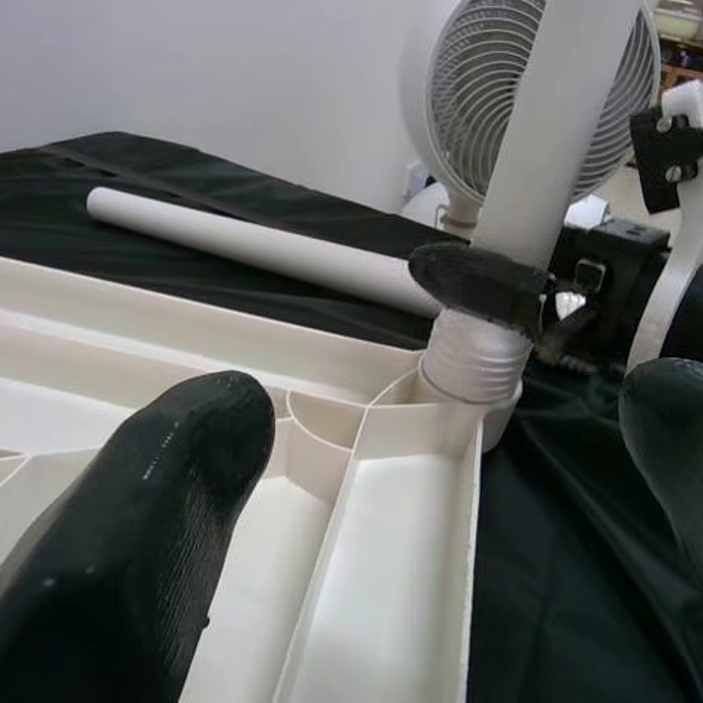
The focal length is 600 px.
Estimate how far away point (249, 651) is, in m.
0.174
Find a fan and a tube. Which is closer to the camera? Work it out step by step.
Fan: at (467, 54), depth: about 56.6 cm
Tube: at (363, 274), depth: about 39.6 cm
Compare the depths: 39.6 < 56.6
Answer: tube
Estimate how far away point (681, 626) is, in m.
0.210
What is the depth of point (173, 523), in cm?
6.4
